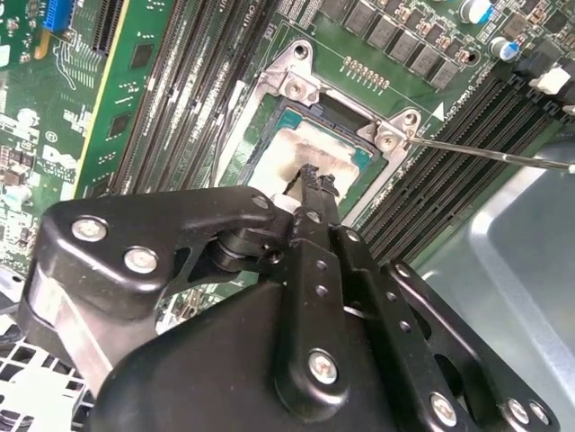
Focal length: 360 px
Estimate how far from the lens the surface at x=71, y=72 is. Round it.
Approximately 6 inches
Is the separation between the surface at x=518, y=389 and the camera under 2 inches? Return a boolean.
False
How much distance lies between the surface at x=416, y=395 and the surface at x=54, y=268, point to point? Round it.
Approximately 3 inches
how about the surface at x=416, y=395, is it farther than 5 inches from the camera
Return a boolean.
False
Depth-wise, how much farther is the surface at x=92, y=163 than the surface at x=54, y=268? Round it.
Approximately 3 inches
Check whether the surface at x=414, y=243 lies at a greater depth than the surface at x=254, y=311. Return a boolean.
True
